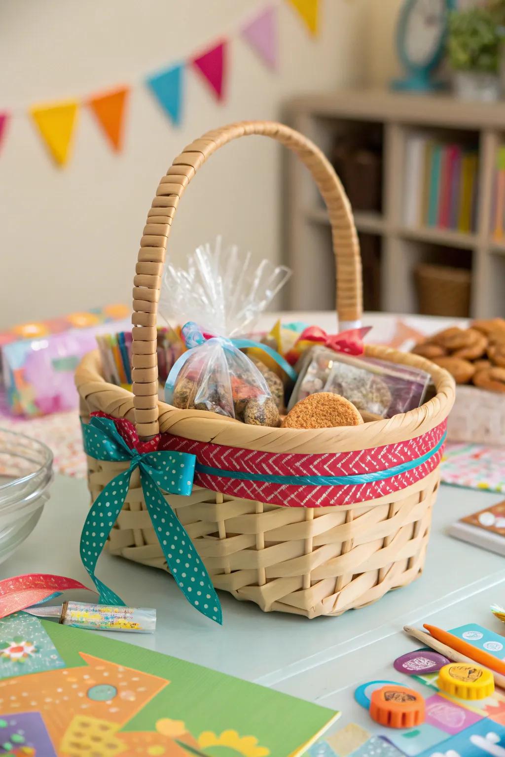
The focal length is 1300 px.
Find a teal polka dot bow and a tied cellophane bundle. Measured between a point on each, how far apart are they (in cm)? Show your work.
Teal polka dot bow: pixel (158, 508), depth ≈ 100.4 cm
Tied cellophane bundle: pixel (220, 334), depth ≈ 113.9 cm
Difference in the image plane ≈ 14.6 cm
Depth difference = 113.9 - 100.4 = 13.5 cm
Total distance = sqrt(difference in the image plane^2 + depth difference^2) = sqrt(14.6^2 + 13.5^2) = 19.9 cm
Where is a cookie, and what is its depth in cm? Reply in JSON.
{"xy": [322, 412], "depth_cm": 101.5}
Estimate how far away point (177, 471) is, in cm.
97.4
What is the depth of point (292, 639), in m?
0.975
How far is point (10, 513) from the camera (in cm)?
105.1
